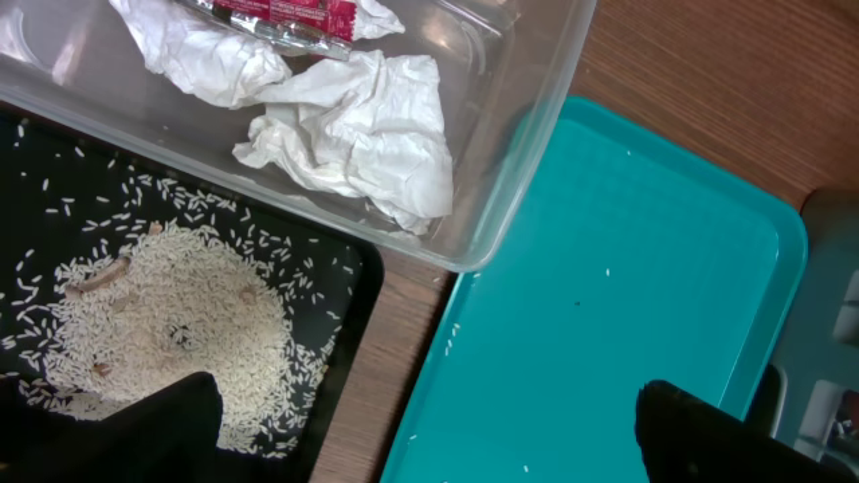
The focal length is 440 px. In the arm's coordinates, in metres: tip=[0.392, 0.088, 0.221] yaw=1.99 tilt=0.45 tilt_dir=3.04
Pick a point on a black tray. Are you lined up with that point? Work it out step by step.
Black tray: at (356, 270)
Where the gripper would land: (355, 267)
Gap right in the image ≈ 0.001 m
Gap up in the image ≈ -0.003 m
Image right, in the arm's axes = (cos(yaw), sin(yaw)) = (cos(1.99), sin(1.99)) = (-0.407, 0.913)
Image up, in the arm's axes = (-sin(yaw), cos(yaw)) = (-0.913, -0.407)
Move = gap right × image right + gap up × image up = 0.001 × (-0.407, 0.913) + (-0.003) × (-0.913, -0.407) = (0.002, 0.002) m
Target = tip + move = (0.392, 0.088) + (0.002, 0.002) = (0.394, 0.090) m
Length of the move = √(0.002² + 0.002²) = 0.003 m
Lined up (within 0.02 m)? 0.003 < 0.02, so yes
